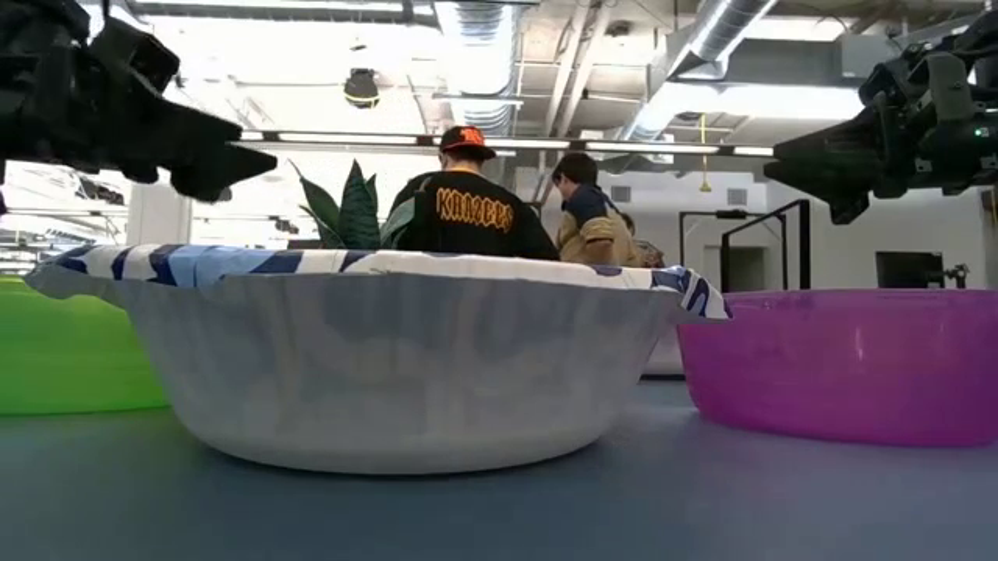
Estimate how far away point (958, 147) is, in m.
0.378
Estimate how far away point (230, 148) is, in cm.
43.2
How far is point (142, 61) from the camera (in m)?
0.394
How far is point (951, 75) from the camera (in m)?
0.329
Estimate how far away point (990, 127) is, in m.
0.374
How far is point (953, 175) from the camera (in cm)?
38.9
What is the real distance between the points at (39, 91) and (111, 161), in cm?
7.7
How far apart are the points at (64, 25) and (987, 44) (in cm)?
72.0
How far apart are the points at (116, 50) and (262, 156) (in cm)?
12.0
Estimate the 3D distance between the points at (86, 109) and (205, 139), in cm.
6.8
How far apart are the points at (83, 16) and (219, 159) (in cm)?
15.0
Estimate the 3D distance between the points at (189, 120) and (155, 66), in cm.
9.6
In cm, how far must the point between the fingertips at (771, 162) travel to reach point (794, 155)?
2.8
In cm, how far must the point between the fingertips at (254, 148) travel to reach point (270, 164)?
3.0
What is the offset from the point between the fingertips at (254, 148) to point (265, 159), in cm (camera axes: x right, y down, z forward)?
-0.5, 0.2, 3.0
